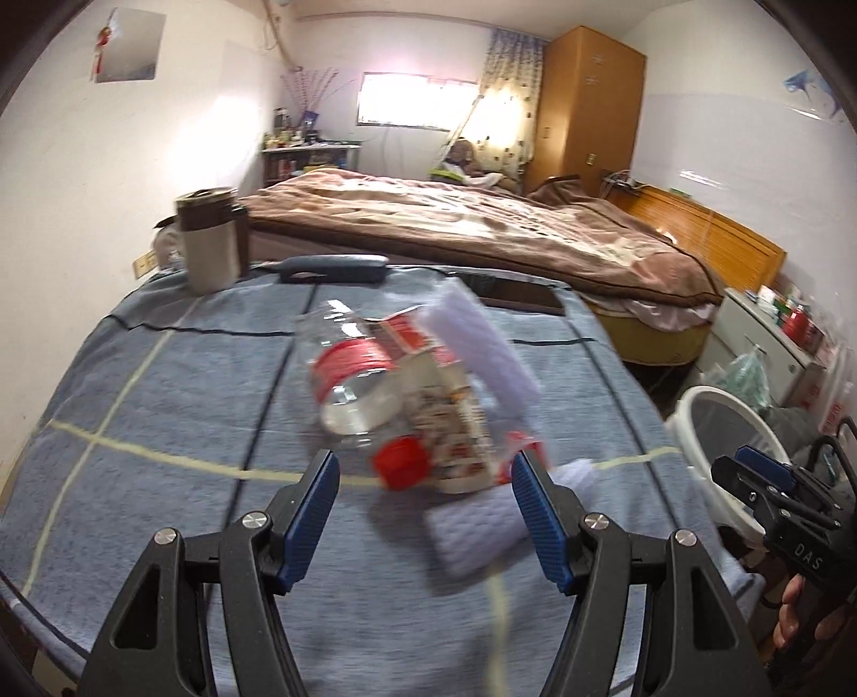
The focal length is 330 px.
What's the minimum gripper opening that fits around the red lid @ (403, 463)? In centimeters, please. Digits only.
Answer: 2.8
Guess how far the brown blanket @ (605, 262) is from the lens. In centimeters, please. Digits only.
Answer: 86.2
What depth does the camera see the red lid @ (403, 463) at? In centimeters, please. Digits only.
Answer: 17.0
